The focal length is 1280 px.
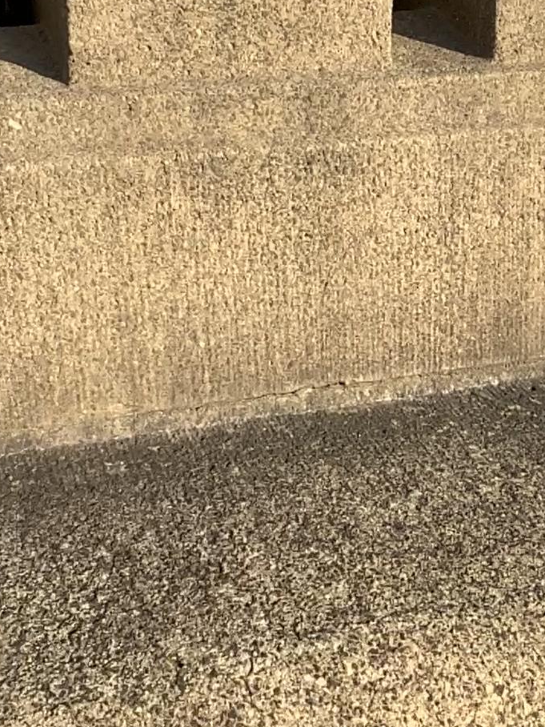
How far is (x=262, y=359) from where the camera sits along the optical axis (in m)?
0.77

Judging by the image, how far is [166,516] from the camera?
68 centimetres

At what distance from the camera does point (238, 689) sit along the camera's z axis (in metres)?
0.57

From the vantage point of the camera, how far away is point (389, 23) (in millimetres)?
816

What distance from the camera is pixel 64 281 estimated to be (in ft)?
2.33

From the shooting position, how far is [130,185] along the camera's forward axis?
2.31 feet

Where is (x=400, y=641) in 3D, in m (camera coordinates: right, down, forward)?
(0.06, 0.13, 0.60)

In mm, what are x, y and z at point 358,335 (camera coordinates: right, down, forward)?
(53, -17, 778)

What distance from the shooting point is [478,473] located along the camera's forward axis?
72cm

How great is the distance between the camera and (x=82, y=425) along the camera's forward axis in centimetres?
75

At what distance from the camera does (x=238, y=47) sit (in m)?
0.72

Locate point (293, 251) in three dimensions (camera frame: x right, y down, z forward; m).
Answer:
(0.01, -0.07, 0.75)
